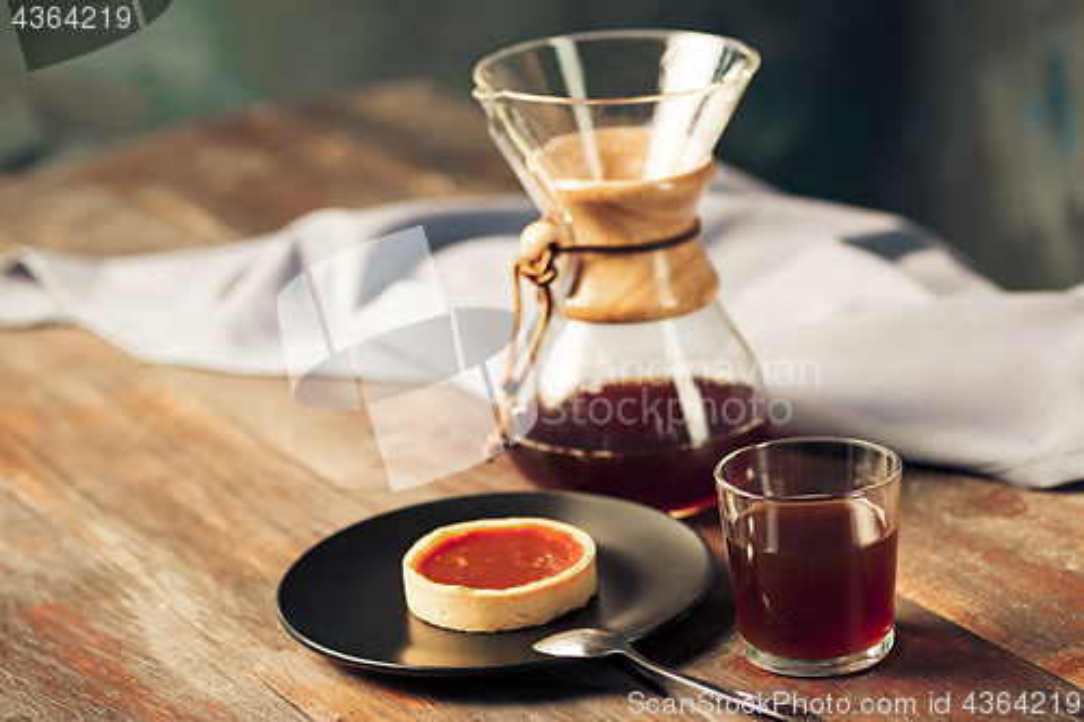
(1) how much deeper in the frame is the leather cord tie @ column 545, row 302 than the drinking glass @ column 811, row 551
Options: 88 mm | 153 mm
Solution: 153 mm
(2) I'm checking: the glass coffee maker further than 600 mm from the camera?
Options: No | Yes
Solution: Yes
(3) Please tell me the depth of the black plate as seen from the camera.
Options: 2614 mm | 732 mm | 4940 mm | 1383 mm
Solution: 732 mm
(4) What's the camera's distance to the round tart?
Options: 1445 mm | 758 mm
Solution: 758 mm
